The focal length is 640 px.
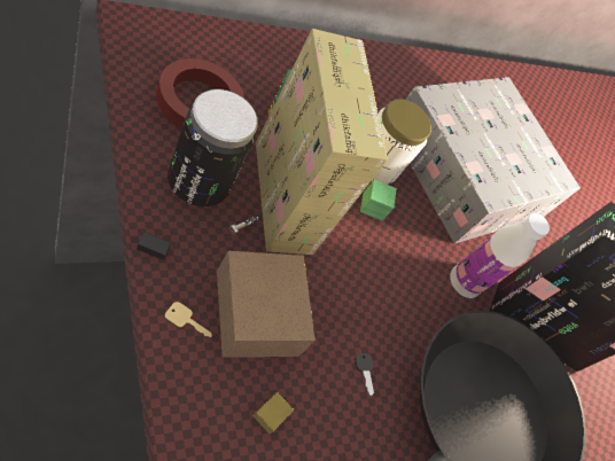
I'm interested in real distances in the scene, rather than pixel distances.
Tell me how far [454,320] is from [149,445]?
383 mm

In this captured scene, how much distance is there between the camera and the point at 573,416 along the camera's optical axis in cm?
79.0

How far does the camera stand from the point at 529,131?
96.6cm

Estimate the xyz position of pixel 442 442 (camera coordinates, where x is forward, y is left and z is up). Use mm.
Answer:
(740, -160, -252)

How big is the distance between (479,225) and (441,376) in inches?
8.81

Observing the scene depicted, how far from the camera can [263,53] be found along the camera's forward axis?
96.2 centimetres

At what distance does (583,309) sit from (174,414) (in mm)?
509

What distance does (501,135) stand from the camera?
934 millimetres

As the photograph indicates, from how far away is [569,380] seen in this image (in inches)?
31.75

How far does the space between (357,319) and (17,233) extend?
1.15 m

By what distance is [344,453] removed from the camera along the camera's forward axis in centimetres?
69.6

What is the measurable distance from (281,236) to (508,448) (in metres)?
0.39

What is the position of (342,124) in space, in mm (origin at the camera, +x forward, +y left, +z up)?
(645, -36, 107)

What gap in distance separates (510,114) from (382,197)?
0.905ft

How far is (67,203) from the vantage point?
1409mm

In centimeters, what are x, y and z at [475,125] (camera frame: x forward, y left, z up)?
(92.3, -24.8, 15.5)

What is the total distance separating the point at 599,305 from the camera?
0.77 m

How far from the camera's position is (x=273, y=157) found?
79.2 centimetres
